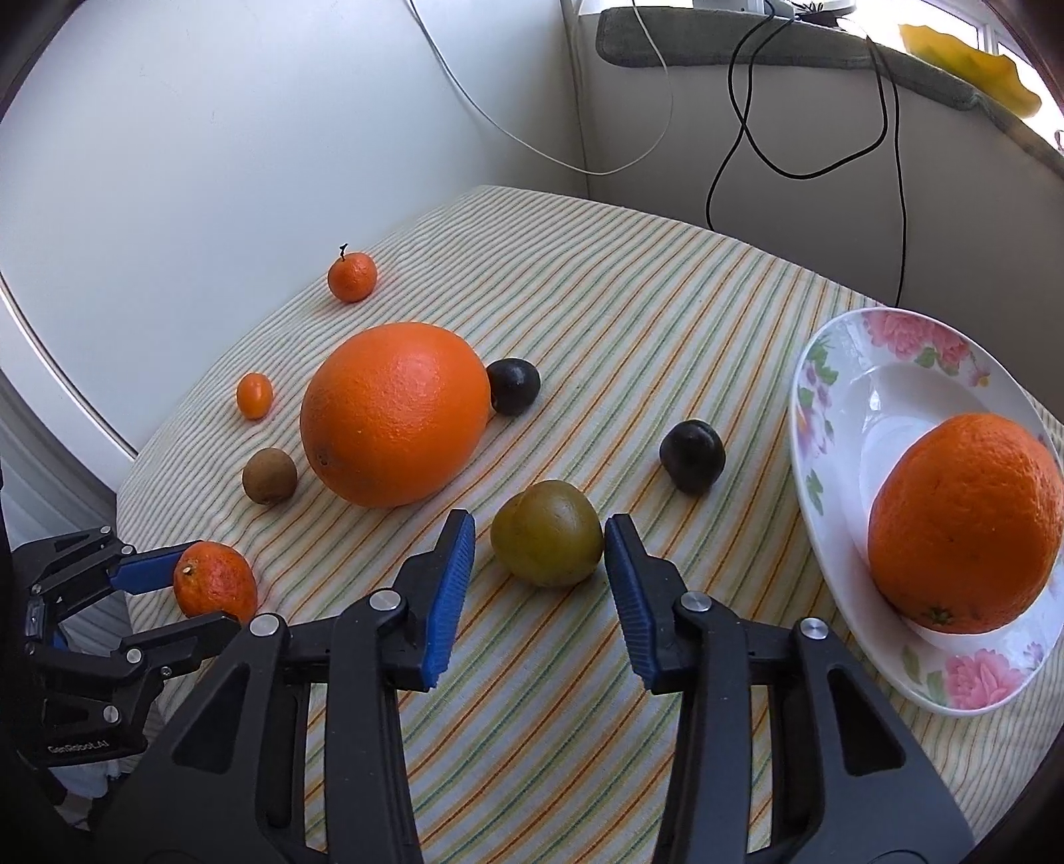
(1) Is the big orange at (x=393, y=415) more likely than the dark round fruit at (x=692, y=451) to fit entirely within the robot hand?
Solution: No.
(2) If a robot correctly reported which side of the dark round fruit at (x=692, y=451) the big orange at (x=393, y=415) is on, what did it report, left or right?
Solution: Left.
(3) Suppose someone mistakenly exchanged the positions of the dark round fruit at (x=692, y=451) and the big orange at (x=393, y=415). Would the big orange at (x=393, y=415) end up on the left or right of the dark round fruit at (x=692, y=451) from this camera's view?
Solution: Right.
